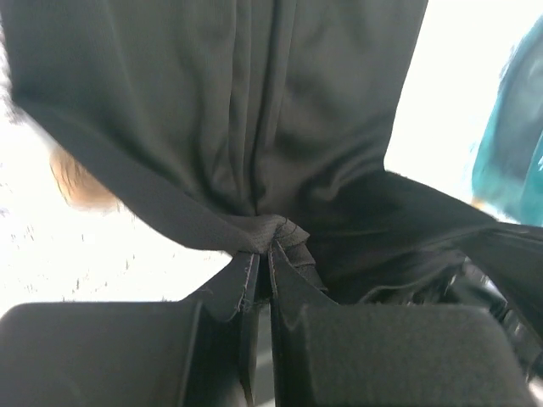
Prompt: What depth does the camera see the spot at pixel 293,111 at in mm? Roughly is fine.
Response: 208 millimeters

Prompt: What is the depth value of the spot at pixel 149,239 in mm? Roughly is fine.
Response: 194 millimeters

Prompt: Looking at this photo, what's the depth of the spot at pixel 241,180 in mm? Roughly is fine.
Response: 203 millimeters

